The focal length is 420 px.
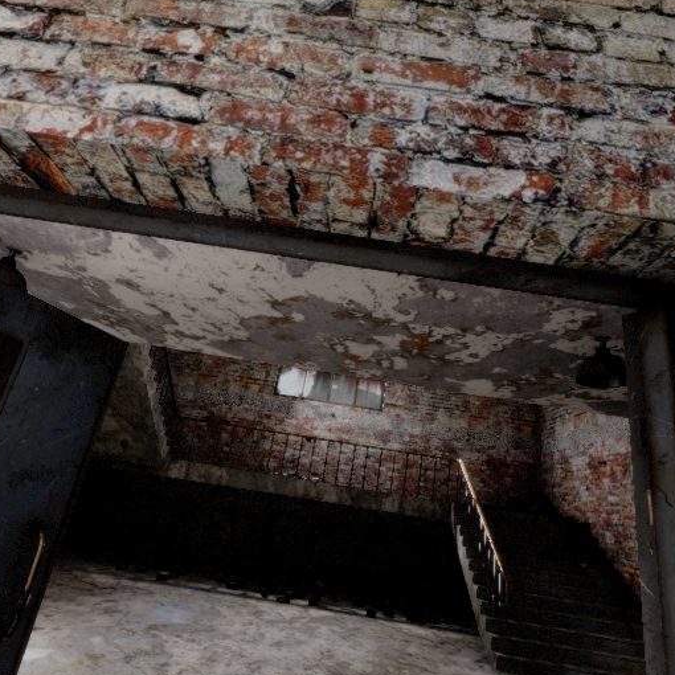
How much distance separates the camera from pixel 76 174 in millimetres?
1030

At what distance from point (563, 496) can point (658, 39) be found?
9005 millimetres

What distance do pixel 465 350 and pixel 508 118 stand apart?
358 cm

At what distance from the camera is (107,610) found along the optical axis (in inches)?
186

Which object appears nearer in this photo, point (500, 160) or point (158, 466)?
point (500, 160)

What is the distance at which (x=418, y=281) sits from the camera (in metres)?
3.21

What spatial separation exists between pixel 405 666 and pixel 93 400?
4.41m

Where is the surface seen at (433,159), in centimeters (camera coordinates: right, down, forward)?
(21, -38, 91)

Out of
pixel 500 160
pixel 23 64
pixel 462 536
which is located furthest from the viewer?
pixel 462 536

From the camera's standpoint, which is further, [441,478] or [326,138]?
[441,478]

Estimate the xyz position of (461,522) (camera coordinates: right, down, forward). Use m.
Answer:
(2.12, 3.16, 7.08)

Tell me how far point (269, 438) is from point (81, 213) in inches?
347

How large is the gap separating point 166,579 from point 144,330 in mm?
3934

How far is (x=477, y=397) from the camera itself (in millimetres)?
9887

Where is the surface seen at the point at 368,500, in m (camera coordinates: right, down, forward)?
(0.57, 2.97, 7.56)

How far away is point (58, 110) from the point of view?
94cm

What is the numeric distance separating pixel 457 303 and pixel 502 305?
0.35 m

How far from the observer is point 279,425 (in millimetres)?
9610

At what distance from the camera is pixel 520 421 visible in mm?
9695

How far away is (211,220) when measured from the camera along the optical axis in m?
1.09

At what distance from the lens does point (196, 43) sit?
1023 mm

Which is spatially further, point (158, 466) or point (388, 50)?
point (158, 466)

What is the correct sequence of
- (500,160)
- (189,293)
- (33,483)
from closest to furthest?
1. (500,160)
2. (33,483)
3. (189,293)
